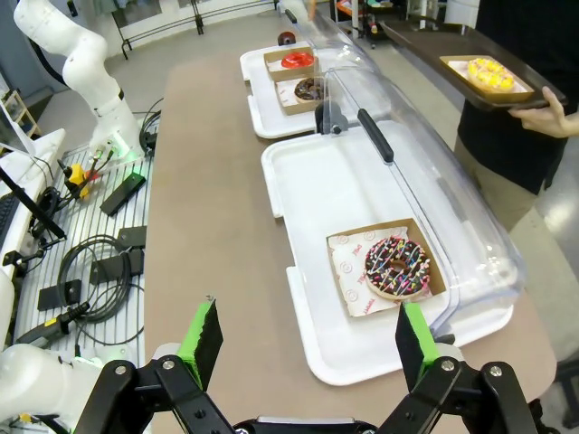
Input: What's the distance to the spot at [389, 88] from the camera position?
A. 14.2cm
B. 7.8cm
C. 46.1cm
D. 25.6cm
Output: C.
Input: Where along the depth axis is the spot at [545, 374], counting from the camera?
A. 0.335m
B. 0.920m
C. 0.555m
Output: A.
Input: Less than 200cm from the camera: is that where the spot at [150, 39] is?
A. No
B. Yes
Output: A.
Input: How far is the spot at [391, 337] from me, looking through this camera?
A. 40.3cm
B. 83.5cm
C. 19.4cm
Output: A.
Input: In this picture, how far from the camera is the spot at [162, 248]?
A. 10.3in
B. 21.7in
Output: B.
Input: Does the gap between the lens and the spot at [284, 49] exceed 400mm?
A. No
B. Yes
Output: B.
